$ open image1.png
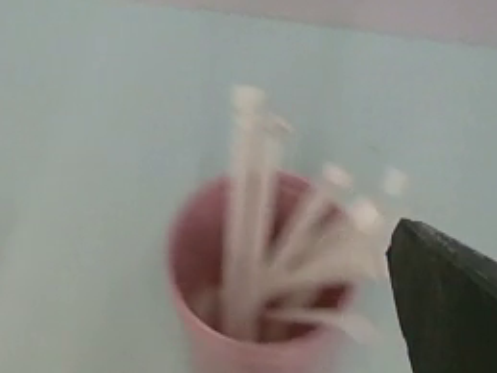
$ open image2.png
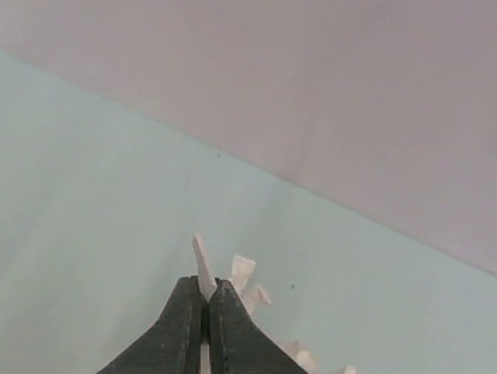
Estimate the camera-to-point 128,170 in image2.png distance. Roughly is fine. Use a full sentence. Seen from the camera, point 128,170 in image2.png lies at a depth of 23 inches.
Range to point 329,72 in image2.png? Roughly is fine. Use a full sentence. Along the camera's viewing axis, point 329,72 in image2.png is 20 inches out.
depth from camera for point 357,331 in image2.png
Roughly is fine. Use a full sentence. Point 357,331 in image2.png is at a depth of 22 inches.
